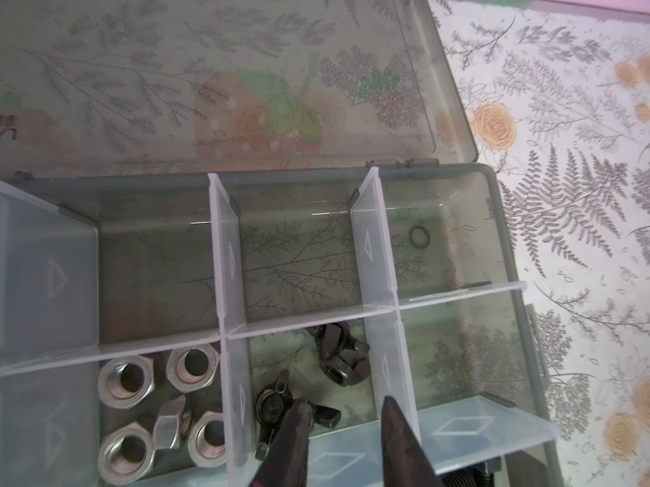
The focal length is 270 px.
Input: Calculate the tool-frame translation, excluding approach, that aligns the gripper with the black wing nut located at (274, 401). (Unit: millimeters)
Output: left by 38 mm; down by 44 mm
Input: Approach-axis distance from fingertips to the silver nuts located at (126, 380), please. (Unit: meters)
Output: 0.038 m
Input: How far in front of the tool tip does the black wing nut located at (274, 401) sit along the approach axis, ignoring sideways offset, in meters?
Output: 0.038 m
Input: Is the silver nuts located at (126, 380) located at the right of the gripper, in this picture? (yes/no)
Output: no
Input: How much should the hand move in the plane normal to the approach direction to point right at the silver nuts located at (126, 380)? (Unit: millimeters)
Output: left by 111 mm; down by 28 mm
